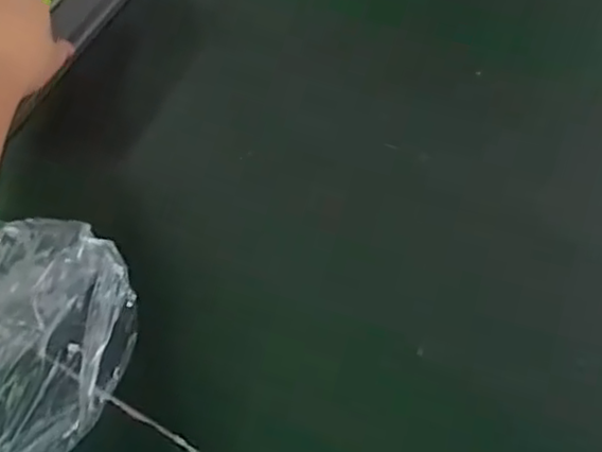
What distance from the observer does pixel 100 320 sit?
0.435 meters

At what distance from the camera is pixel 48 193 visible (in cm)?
54.3

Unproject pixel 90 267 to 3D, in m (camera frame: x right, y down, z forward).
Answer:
(-0.135, 0.025, 0.437)

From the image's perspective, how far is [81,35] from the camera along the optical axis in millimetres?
591

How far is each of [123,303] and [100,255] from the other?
3.5 centimetres

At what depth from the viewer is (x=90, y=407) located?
40.3 centimetres

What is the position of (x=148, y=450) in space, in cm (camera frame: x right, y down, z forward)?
(-8.5, 12.1, 39.7)

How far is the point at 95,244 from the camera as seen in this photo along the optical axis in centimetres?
44.1

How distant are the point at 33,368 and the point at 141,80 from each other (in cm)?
28.6

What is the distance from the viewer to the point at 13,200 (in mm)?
525

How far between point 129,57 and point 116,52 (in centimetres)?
1.5

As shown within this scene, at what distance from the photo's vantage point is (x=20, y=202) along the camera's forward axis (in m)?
0.530

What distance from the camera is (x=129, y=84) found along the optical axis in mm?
576

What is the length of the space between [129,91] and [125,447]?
0.298 meters

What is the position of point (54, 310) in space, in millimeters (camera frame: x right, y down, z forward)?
(-150, 49, 419)

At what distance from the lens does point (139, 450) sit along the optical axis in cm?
39.8

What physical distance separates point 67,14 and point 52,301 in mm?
278
